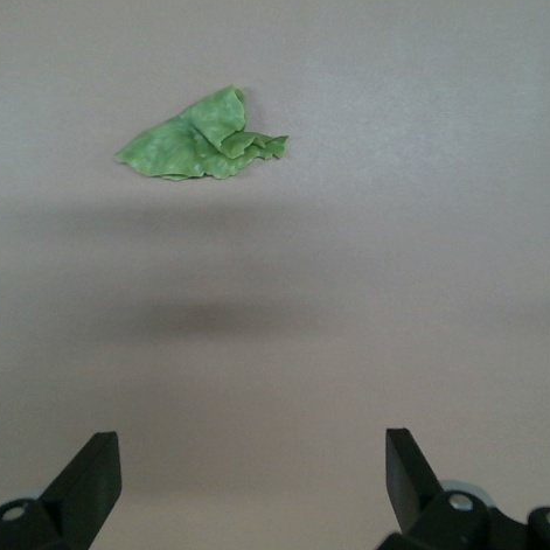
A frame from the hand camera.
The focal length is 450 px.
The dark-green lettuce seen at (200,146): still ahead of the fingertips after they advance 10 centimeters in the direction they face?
Yep.
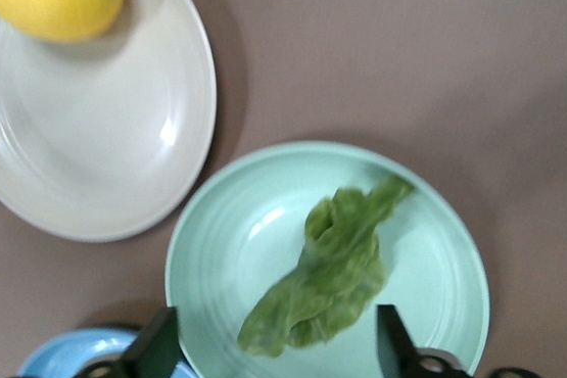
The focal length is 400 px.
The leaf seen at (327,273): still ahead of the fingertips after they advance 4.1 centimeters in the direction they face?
Yep.
